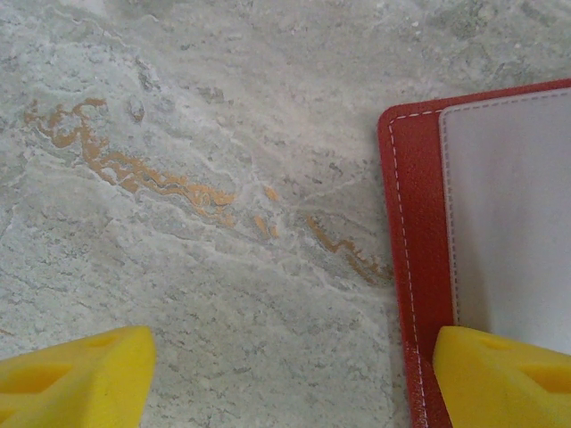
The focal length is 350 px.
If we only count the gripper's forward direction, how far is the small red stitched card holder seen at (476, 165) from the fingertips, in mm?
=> About 20 millimetres.
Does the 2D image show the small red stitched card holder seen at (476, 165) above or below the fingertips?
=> Above.
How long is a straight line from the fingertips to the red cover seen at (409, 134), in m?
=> roughly 0.064 metres
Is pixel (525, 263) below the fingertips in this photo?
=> No.
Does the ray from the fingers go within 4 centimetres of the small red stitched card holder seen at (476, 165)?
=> no
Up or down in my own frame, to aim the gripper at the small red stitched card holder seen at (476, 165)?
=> Up.
